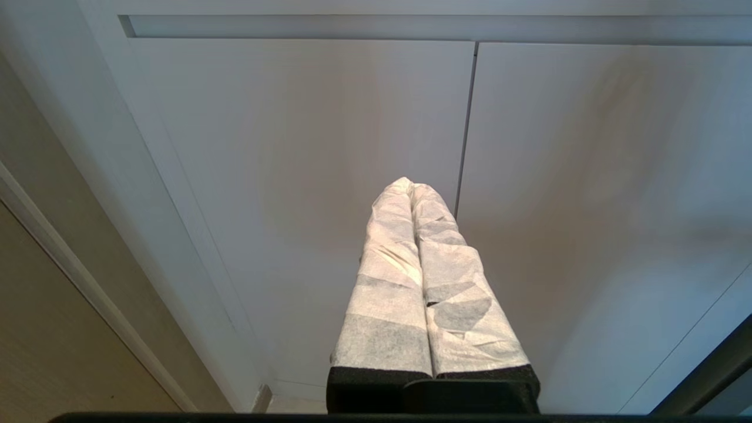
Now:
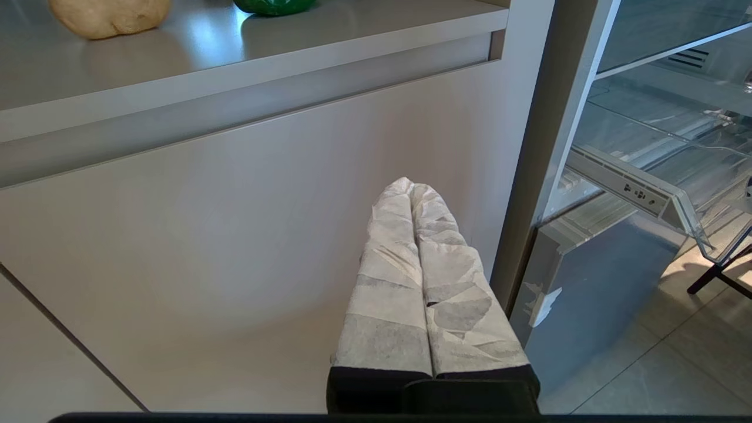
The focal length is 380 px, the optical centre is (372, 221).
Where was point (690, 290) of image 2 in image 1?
out of view
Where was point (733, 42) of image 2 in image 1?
out of view
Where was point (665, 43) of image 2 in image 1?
out of view
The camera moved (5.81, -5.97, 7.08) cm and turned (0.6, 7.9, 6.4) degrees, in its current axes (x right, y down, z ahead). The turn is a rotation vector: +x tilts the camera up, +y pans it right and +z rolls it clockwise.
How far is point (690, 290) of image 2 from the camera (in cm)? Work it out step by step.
Match in image 1: out of view, so can't triangulate
Estimated depth ≈ 130.6 cm
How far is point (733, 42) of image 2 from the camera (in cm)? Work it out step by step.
Match in image 1: out of view, so can't triangulate
Estimated depth ≈ 63.9 cm
